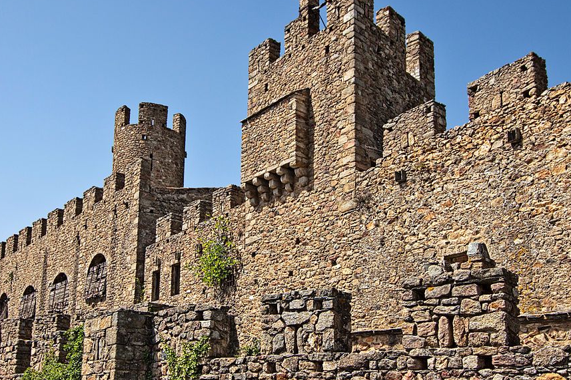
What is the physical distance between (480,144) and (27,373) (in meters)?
9.81

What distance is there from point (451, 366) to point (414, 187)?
8067 mm

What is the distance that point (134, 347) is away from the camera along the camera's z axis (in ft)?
37.2

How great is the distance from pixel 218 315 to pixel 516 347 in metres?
4.54

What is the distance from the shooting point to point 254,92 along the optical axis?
67.0ft

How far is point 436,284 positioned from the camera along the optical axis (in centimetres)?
832

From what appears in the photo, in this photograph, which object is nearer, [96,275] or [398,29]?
[398,29]

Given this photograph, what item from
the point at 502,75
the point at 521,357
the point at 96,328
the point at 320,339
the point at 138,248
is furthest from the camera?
the point at 138,248

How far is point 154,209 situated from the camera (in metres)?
27.0

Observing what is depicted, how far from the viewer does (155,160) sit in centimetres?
2974

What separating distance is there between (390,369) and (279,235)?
10.3 m

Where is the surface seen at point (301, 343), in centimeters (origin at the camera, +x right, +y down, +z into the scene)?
(19, 186, 932)

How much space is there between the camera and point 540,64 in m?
14.2

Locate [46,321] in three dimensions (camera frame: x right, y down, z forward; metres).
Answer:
(-4.88, 2.70, 15.72)

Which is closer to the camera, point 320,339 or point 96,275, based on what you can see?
point 320,339

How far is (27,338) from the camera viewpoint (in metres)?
16.5

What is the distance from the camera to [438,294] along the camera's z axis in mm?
8234

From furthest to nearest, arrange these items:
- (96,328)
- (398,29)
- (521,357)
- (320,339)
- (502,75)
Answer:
1. (398,29)
2. (502,75)
3. (96,328)
4. (320,339)
5. (521,357)

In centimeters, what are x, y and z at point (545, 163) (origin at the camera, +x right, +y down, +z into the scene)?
(451, -46, 1340)

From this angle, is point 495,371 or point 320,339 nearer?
point 495,371

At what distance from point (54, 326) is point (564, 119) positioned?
409 inches

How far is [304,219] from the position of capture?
17864 millimetres

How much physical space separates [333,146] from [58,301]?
18492 mm
